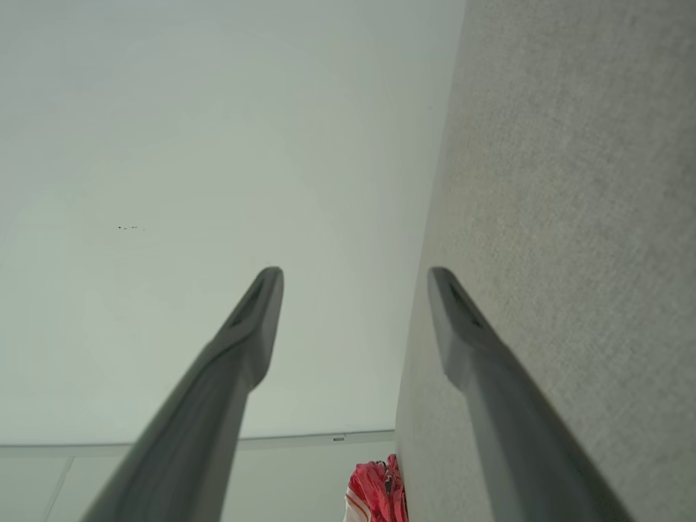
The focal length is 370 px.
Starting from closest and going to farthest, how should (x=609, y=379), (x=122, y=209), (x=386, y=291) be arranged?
(x=609, y=379), (x=122, y=209), (x=386, y=291)

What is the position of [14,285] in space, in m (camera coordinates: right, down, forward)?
(-0.728, 0.053, 0.772)

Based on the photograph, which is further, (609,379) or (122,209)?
(122,209)

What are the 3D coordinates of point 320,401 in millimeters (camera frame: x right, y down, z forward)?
(-81, 407, 1055)

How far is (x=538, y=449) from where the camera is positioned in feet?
0.191

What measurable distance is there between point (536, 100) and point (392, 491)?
23.62 inches

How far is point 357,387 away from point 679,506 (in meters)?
0.935

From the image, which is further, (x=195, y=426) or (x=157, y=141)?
(x=157, y=141)

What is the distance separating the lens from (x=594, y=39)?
15.5 centimetres

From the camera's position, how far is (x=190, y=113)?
579 mm

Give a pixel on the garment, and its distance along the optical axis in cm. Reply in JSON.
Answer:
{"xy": [379, 493], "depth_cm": 57.2}

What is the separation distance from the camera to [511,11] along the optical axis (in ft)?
0.745

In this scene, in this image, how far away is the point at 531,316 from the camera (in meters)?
0.208

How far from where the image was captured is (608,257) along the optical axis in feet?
0.500

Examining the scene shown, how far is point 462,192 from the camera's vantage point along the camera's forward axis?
31.5 centimetres

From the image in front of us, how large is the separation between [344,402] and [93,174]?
2.725 feet

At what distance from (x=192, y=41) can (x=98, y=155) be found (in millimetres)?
263

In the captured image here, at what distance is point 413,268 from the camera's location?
2.531 feet
